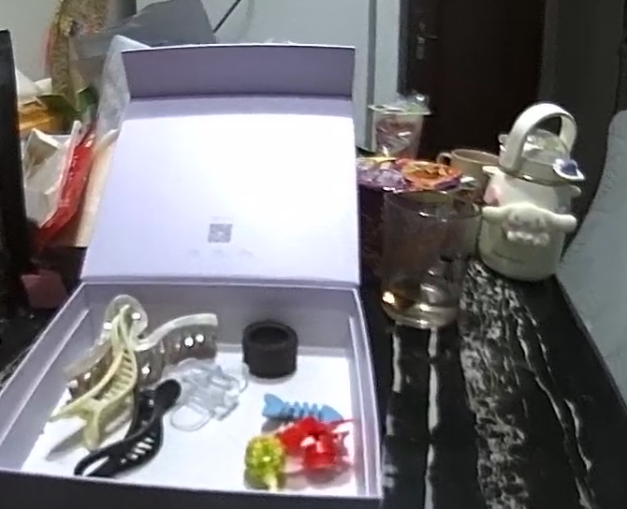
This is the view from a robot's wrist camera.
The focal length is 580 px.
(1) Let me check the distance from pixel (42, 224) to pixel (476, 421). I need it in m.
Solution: 0.413 meters
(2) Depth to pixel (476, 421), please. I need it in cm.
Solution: 39.0 centimeters
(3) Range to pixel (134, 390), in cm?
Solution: 36.6 centimeters
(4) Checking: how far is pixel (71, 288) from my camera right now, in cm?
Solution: 49.8 centimeters
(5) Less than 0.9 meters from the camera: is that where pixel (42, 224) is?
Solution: yes
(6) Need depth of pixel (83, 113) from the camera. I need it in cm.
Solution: 70.3 centimeters
